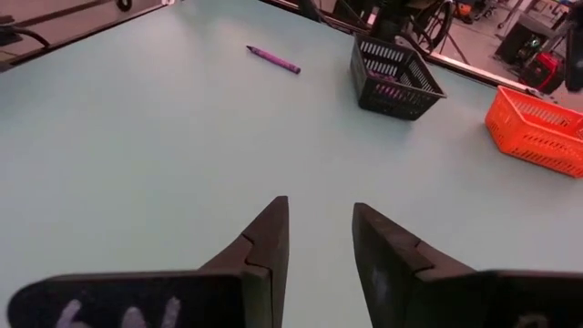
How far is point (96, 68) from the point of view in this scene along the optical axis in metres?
0.309

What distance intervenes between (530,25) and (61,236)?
4991 mm

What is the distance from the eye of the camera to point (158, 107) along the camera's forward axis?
29.1cm

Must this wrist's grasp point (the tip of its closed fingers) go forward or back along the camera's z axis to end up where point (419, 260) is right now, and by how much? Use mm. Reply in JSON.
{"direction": "back", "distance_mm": 44}

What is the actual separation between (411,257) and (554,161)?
0.482 meters

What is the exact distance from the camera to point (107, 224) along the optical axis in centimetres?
18.7

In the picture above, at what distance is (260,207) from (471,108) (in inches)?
18.02

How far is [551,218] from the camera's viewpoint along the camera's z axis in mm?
338

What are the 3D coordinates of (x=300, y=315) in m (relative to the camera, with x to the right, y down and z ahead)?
(0.003, 0.091, 0.179)

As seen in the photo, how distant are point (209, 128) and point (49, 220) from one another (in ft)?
0.485

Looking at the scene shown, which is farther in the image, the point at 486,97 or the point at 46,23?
the point at 46,23

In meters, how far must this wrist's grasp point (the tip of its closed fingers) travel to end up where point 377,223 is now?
0.027

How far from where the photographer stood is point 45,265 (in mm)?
160

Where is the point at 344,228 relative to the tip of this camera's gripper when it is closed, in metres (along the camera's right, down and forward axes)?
(0.030, 0.032, 0.132)

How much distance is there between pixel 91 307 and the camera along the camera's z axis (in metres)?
0.036

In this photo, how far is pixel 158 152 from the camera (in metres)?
0.246

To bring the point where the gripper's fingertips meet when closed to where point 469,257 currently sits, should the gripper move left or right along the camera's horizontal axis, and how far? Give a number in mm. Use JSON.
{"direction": "right", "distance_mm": 142}

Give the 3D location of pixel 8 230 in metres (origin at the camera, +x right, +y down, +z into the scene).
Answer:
(-0.164, 0.037, 0.168)

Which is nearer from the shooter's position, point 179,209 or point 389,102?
point 179,209

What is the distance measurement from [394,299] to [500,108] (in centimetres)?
47.4

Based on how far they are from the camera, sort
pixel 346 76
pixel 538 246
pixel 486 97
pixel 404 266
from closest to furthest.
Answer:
1. pixel 404 266
2. pixel 538 246
3. pixel 346 76
4. pixel 486 97

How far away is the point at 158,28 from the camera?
414 millimetres

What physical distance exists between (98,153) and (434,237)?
0.288 metres

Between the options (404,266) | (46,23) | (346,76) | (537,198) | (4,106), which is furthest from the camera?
(46,23)

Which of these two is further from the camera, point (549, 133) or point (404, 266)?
point (549, 133)

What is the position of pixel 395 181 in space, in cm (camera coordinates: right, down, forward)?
(10.6, 1.6, 30.9)

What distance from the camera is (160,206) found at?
0.685 feet
